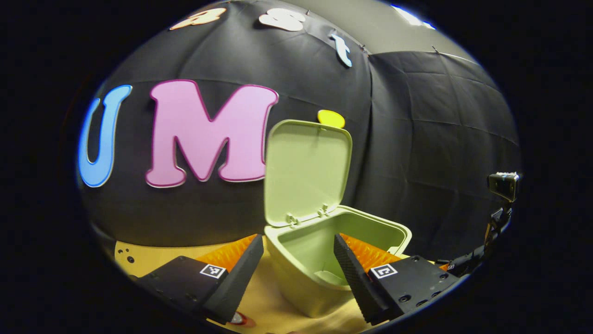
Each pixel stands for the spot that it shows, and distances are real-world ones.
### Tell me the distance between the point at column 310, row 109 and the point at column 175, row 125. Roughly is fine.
About 0.43 meters.

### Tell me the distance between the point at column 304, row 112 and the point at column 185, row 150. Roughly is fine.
About 0.40 meters.

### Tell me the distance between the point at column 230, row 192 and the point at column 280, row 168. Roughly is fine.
About 0.25 meters.

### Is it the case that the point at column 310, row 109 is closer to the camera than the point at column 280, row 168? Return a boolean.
False

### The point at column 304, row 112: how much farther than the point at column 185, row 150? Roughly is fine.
0.19 meters.

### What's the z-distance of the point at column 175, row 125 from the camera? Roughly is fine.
It's 0.25 meters away.

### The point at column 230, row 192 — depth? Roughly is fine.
I'd say 0.39 meters.

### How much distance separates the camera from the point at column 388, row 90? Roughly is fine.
0.59 meters or so.

